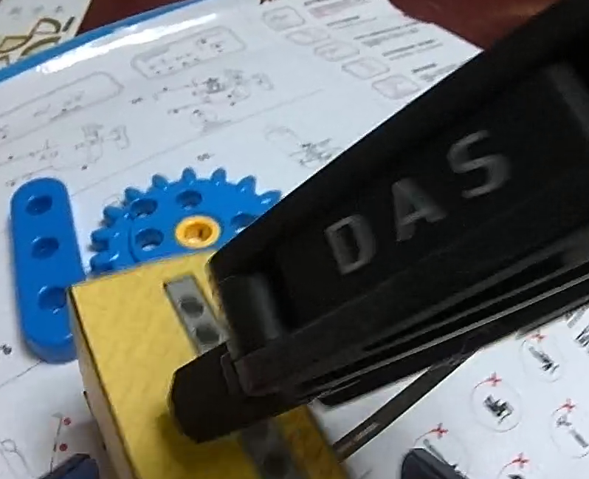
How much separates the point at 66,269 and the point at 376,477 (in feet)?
0.633

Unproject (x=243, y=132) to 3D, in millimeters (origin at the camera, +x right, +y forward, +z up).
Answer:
(-37, 407, 80)

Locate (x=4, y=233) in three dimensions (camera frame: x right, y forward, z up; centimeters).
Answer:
(-18.6, 32.2, 0.8)

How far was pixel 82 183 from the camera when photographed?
35.8 cm

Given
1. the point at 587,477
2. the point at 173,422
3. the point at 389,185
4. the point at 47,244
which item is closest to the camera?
the point at 389,185

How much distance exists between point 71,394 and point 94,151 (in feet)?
0.647

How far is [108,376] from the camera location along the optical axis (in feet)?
0.469

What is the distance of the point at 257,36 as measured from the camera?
52.1cm

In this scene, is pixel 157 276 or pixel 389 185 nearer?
pixel 389 185

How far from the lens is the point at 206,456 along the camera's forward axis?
13.1 cm

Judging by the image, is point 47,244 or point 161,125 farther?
point 161,125

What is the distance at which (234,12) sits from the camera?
0.533 m

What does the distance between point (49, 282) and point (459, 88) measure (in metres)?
0.271

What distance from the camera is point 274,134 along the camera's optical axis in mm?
408

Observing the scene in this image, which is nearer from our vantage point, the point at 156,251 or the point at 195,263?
the point at 195,263

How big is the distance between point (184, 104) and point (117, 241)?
6.44 inches

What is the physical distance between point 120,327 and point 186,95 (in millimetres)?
320

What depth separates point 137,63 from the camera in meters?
0.471

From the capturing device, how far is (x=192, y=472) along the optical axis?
0.127m

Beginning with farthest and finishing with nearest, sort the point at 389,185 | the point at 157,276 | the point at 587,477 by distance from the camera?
the point at 587,477
the point at 157,276
the point at 389,185

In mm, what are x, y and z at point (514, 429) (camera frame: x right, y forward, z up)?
(116, 257, -94)

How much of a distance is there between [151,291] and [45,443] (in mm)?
128

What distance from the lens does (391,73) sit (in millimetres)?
488
